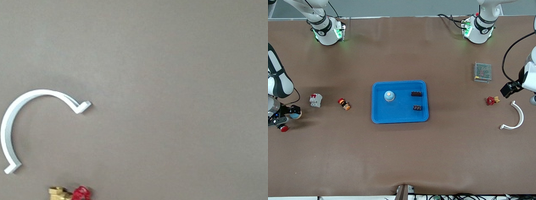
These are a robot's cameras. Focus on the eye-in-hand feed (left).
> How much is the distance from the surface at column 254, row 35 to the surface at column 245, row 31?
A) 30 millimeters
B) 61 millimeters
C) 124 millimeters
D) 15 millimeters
D) 15 millimeters
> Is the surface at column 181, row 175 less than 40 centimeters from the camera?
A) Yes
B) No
B) No
